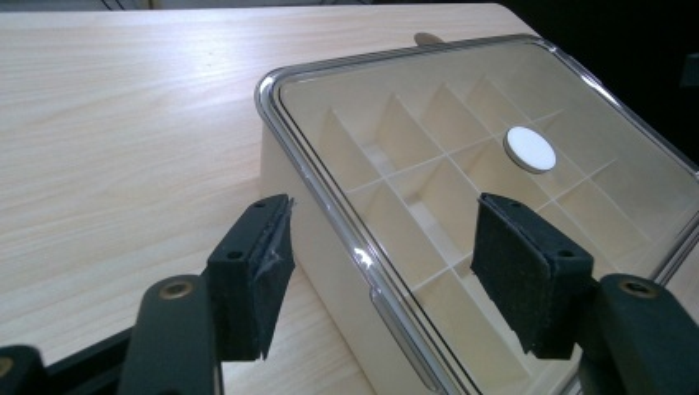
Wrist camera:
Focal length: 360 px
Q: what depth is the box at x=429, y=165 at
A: Roughly 24.2 cm from the viewpoint.
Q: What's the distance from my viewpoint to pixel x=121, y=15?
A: 30.0 cm from the camera.
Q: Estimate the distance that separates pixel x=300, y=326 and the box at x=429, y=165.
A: 13.1 cm
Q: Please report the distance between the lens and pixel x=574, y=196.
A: Around 28.7 cm.
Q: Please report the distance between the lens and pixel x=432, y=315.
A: Approximately 21.5 cm.
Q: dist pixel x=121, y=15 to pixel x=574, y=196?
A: Estimated: 40.5 cm.
